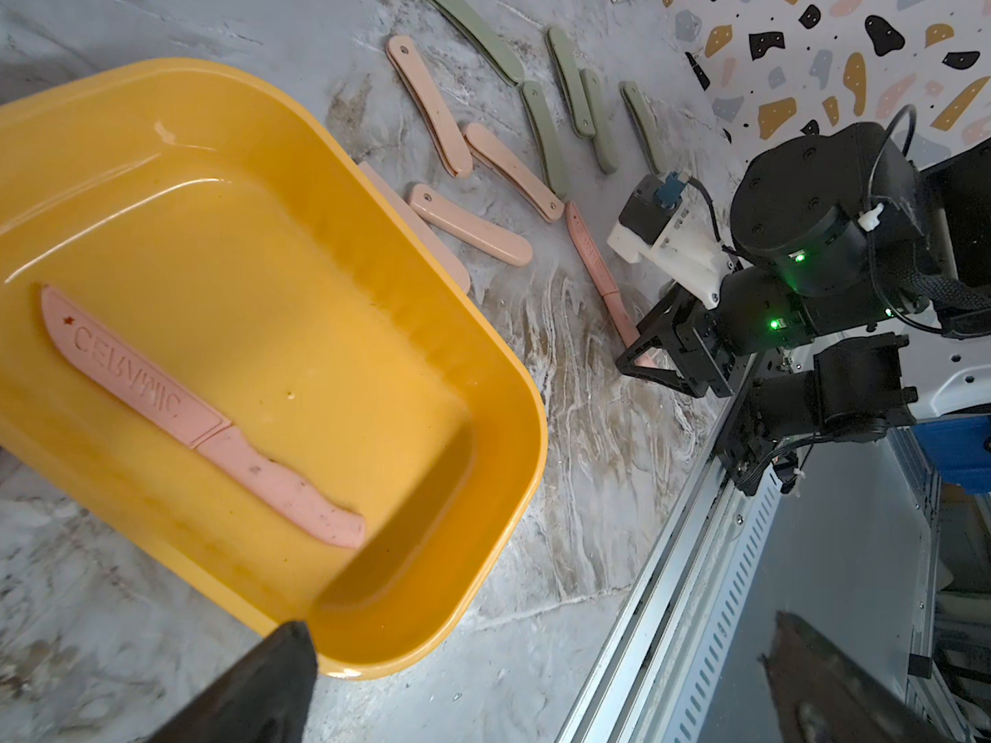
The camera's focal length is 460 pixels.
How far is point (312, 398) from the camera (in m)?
0.249
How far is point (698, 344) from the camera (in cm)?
31.8
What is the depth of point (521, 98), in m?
0.396
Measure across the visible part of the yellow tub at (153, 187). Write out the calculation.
Actual size ~ 16.6 cm
Opposite edges: (87, 506), (345, 154)
Size in pixels = sqrt((345 - 87)**2 + (506 - 154)**2) = 436 px
